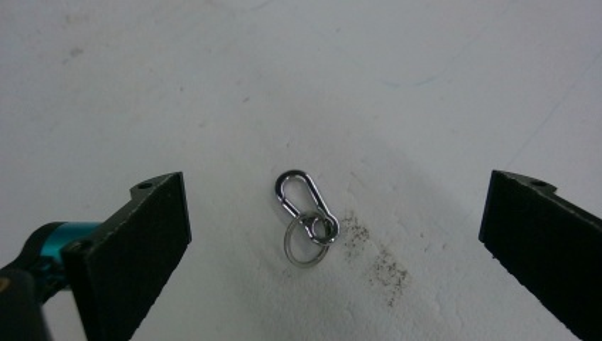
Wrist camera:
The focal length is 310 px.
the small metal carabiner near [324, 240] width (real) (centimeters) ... 2.0
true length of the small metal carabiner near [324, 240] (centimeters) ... 4.8
